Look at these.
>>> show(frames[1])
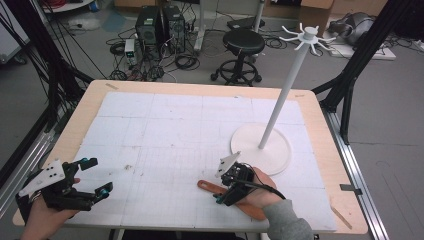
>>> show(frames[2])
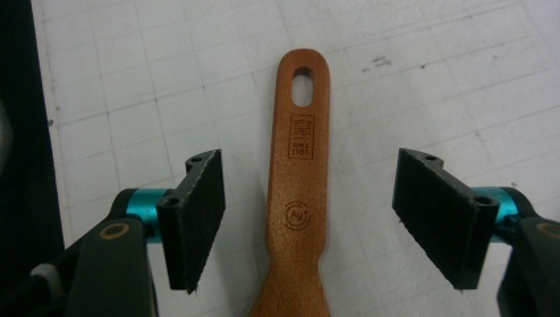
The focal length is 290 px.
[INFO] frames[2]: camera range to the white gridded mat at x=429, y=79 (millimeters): 138
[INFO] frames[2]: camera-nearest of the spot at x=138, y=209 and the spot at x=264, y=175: spot at x=138, y=209
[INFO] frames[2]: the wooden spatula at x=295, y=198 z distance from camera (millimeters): 116
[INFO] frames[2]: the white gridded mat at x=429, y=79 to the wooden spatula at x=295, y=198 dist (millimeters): 89
